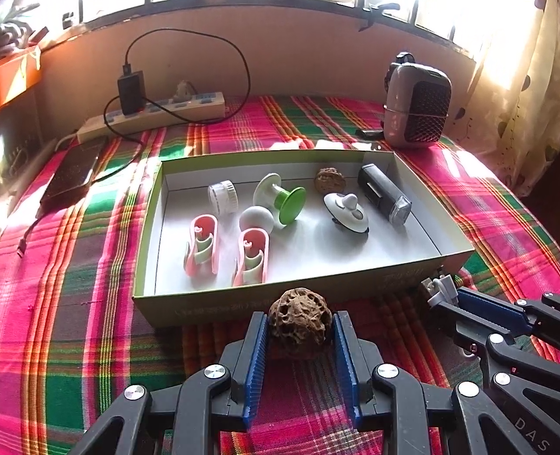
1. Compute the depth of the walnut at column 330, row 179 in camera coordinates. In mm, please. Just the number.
244
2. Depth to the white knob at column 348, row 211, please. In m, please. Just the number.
0.211
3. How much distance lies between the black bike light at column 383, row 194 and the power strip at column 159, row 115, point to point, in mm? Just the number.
344
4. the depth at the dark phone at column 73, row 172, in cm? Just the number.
26.5
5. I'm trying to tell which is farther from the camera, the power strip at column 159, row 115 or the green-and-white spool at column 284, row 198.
power strip
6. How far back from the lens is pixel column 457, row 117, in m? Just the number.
0.635
